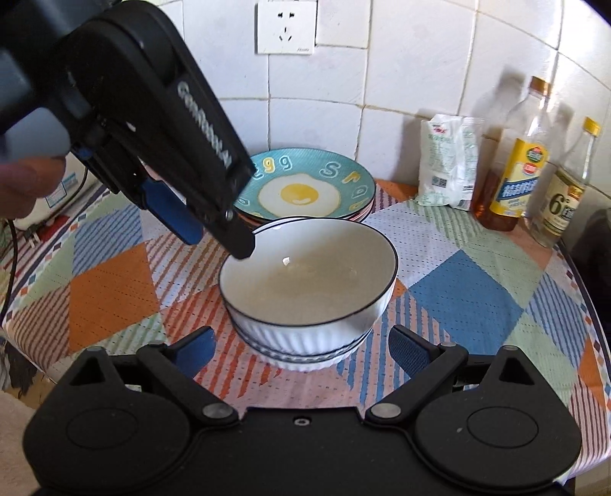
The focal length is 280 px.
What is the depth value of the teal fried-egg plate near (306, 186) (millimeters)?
391 millimetres
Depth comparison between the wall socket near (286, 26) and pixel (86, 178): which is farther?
pixel (86, 178)
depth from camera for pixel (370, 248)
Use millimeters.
170 millimetres
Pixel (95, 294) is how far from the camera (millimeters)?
277 millimetres
